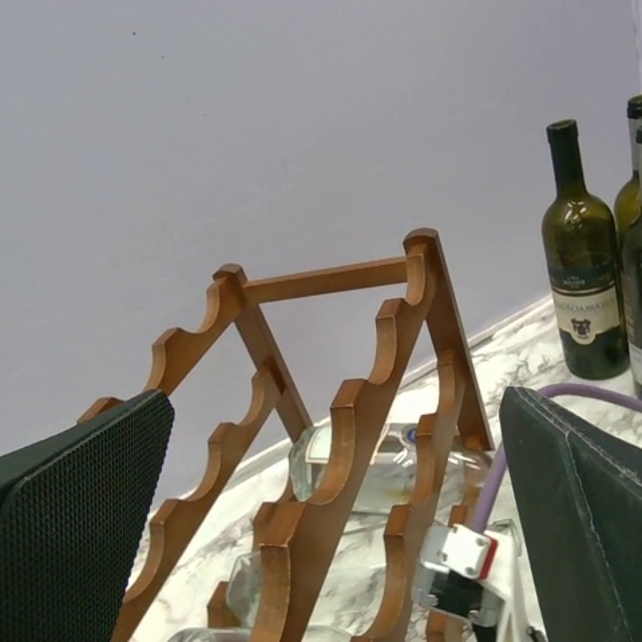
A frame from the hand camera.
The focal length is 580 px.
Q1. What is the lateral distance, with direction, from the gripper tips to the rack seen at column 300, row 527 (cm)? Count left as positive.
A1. +2.1

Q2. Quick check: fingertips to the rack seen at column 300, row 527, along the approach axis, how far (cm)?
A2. 1.9

